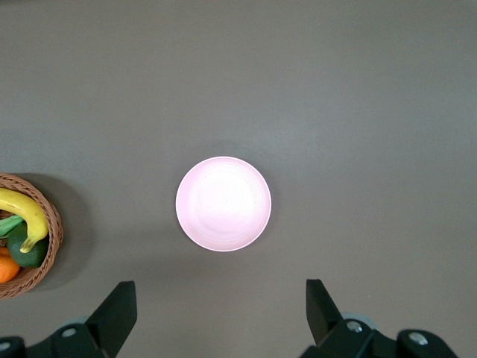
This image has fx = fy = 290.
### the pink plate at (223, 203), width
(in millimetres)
199 mm

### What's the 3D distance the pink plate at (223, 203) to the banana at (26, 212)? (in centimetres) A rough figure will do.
38 cm

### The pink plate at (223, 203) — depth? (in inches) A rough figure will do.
24 in

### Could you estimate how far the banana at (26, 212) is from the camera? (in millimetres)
544 mm

